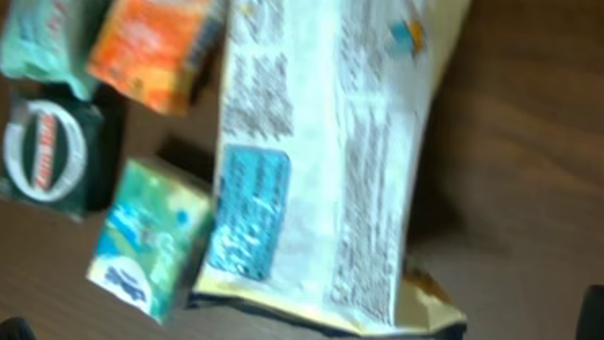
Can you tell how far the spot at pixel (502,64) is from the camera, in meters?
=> That's 0.245 meters.
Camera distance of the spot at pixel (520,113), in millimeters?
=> It's 244 millimeters away.
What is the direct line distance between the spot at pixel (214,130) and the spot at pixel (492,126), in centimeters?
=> The distance is about 14.3 centimeters.
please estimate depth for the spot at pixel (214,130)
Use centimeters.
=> Depth: 28.8 centimeters.
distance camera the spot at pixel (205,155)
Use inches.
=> Around 11.4 inches.
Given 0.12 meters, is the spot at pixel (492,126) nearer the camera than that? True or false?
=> False
